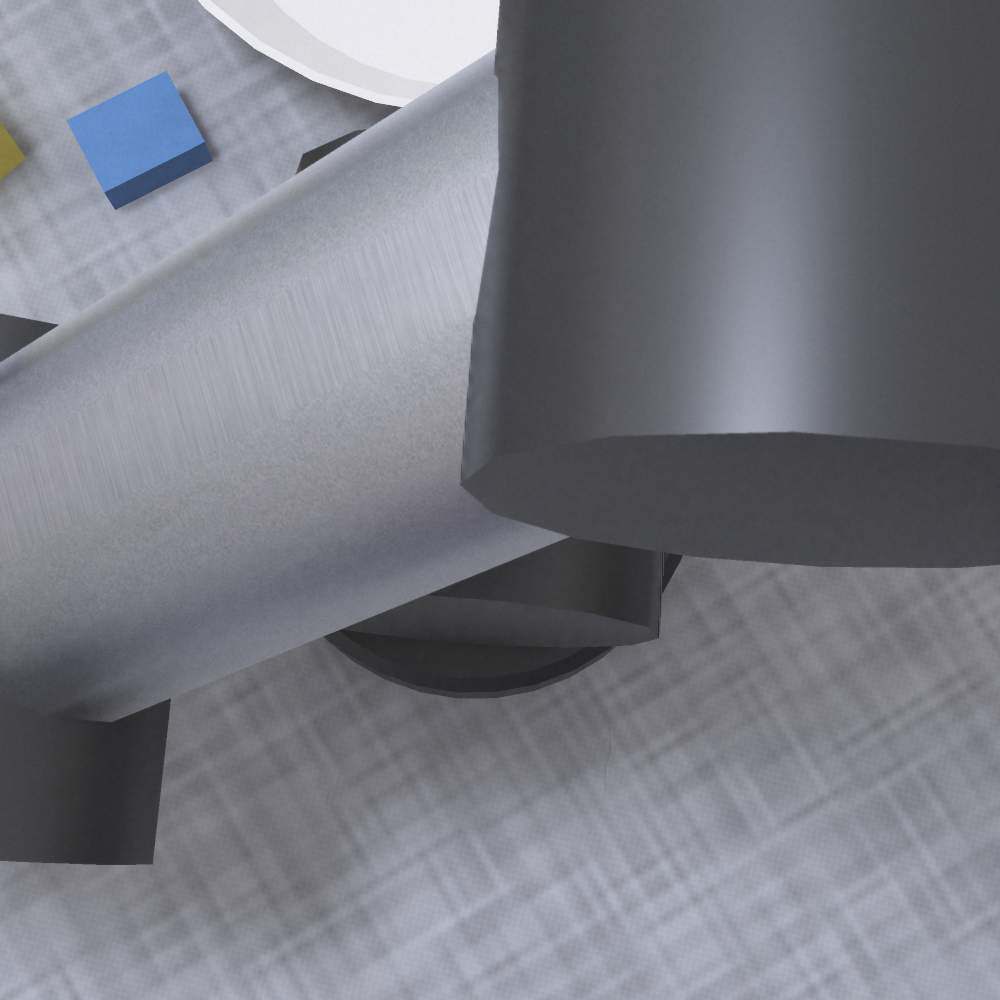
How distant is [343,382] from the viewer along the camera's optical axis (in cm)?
28.2

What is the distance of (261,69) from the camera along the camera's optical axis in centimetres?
59.2

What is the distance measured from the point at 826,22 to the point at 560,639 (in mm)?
267

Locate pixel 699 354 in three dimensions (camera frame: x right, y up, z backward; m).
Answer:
(0.025, 0.018, -0.219)

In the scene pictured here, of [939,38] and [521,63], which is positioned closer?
[939,38]

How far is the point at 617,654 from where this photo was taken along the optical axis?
1.828 ft

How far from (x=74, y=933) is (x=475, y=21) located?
0.323 meters

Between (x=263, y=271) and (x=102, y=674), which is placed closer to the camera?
(x=263, y=271)

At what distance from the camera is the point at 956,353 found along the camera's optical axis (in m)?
0.214

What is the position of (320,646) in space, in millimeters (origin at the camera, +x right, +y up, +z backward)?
(-57, -47, -557)

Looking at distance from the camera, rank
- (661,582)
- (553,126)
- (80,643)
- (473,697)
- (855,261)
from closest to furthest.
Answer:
(855,261) < (553,126) < (80,643) < (661,582) < (473,697)

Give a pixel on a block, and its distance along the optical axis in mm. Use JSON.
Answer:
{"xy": [140, 140], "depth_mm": 570}

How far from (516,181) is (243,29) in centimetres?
32.6

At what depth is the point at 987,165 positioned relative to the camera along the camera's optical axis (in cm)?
21.8

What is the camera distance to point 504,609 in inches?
16.23

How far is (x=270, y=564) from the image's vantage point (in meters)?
0.312

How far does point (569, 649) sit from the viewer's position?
1.714 feet

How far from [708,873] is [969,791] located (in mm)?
86
